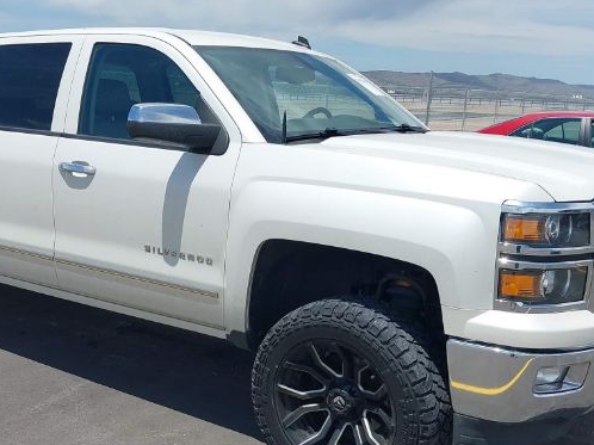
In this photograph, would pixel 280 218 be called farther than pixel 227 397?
No

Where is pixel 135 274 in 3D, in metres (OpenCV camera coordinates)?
(-0.81, 0.26, 4.30)

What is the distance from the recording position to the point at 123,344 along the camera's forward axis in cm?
564

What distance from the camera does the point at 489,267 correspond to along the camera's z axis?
3248 millimetres

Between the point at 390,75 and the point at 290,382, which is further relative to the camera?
the point at 390,75

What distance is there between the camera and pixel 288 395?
3.81 meters

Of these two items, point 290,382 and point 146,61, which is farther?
point 146,61

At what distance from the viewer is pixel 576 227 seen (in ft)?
10.9

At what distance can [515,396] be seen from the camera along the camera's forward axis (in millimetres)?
3260

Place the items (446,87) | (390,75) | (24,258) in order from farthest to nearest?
(390,75), (446,87), (24,258)

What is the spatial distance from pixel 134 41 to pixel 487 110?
34050mm

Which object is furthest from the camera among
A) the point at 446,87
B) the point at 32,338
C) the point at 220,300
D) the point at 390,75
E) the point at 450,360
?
the point at 390,75

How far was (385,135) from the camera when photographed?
4445 millimetres

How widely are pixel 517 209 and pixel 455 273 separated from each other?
1.07 feet

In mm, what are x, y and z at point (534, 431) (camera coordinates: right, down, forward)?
(925, 814, 3418)

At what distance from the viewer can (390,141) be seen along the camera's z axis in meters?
4.17

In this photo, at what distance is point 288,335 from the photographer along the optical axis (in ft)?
12.2

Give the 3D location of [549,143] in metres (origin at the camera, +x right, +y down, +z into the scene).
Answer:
(1.31, -0.41, 4.63)

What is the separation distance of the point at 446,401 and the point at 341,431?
1.66ft

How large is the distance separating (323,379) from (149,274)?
1.07 meters

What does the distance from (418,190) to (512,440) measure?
104 centimetres

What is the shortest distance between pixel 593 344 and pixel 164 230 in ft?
6.51

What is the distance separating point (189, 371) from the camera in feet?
17.1
